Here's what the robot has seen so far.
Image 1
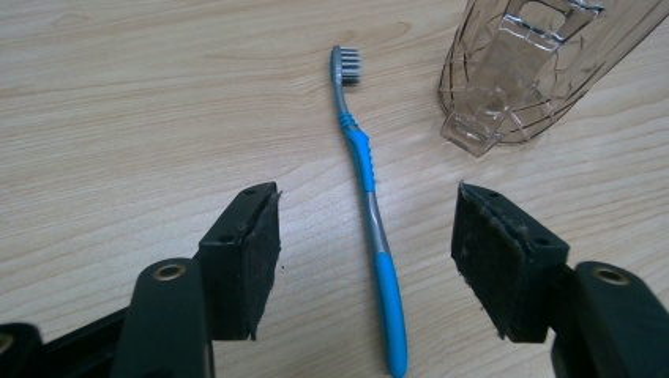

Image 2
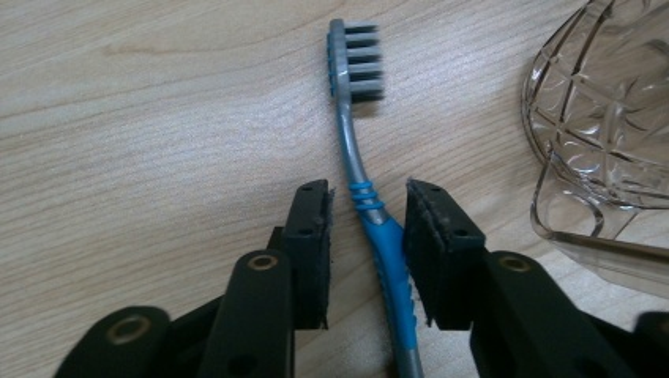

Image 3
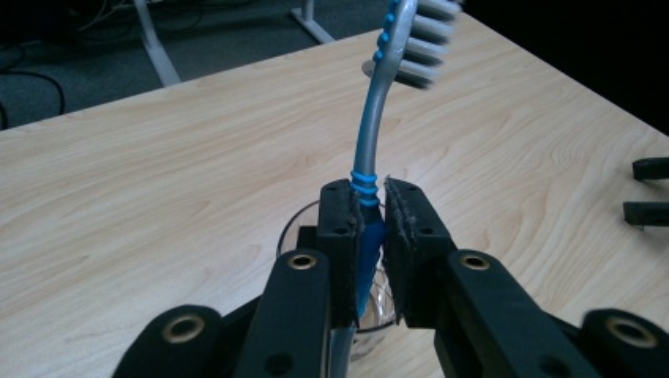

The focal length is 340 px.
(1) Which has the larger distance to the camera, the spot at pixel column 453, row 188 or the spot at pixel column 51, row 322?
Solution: the spot at pixel column 453, row 188
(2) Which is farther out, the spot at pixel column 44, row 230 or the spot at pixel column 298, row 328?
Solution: the spot at pixel column 44, row 230
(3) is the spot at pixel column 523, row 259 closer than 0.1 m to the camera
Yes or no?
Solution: no
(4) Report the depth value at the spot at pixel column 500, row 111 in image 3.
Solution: about 0.430 m
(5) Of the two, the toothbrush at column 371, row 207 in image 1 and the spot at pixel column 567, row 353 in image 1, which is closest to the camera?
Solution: the spot at pixel column 567, row 353 in image 1
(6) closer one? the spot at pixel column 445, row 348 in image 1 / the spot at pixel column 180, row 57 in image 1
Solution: the spot at pixel column 445, row 348 in image 1
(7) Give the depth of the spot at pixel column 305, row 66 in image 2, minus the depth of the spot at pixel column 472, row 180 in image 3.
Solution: -0.233 m
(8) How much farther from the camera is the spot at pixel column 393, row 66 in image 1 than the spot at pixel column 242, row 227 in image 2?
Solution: 0.109 m
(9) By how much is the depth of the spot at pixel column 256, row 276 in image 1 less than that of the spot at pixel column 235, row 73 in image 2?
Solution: 0.039 m
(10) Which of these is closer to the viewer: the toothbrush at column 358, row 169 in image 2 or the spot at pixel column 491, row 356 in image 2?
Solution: the spot at pixel column 491, row 356 in image 2
